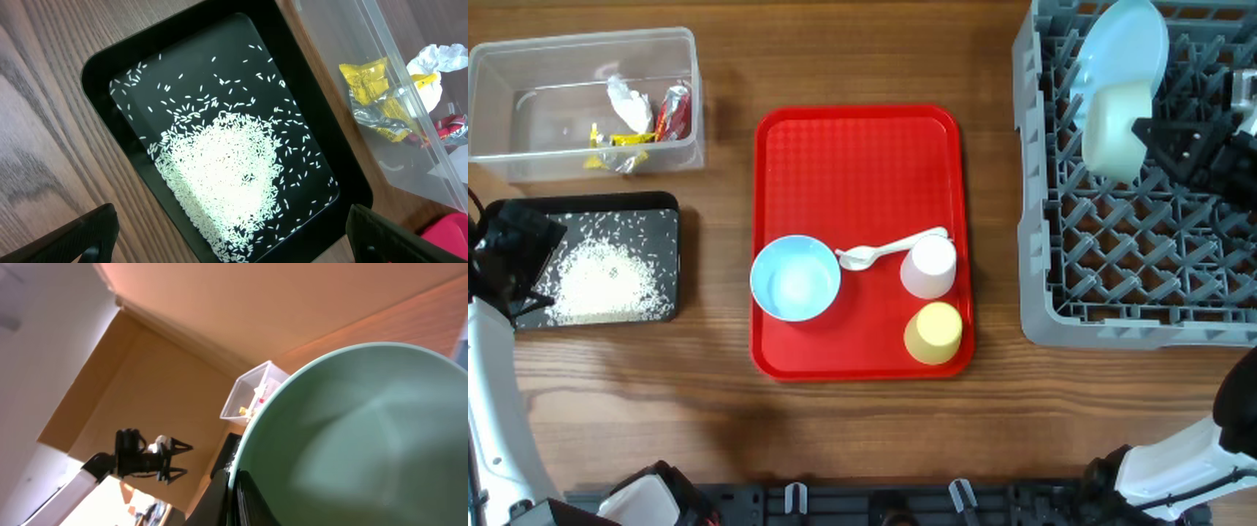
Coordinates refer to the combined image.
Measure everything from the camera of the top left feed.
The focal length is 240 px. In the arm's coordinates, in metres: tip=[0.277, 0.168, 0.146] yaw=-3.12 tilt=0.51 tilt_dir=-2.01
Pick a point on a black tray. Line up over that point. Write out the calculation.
Black tray: pixel (197, 37)
Spot straight below the gripper: (196, 164)
Error right in the image: about 0.000 m
Error up in the image: about 0.131 m
Image right, in the arm's axes = (cos(yaw), sin(yaw)) = (cos(-3.12), sin(-3.12)) = (-1.000, -0.022)
Image up, in the arm's axes = (-sin(yaw), cos(yaw)) = (0.022, -1.000)
Move = error right * image right + error up * image up = 0.000 * (-1.000, -0.022) + 0.131 * (0.022, -1.000) = (0.003, -0.131) m
Goal = tip + move = (0.277, 0.168) + (0.003, -0.131) = (0.280, 0.037) m
Distance to move = sqrt(0.003^2 + (-0.131)^2) = 0.131 m
Lined up before the move (within 0.02 m)? 0.131 >= 0.02, so no
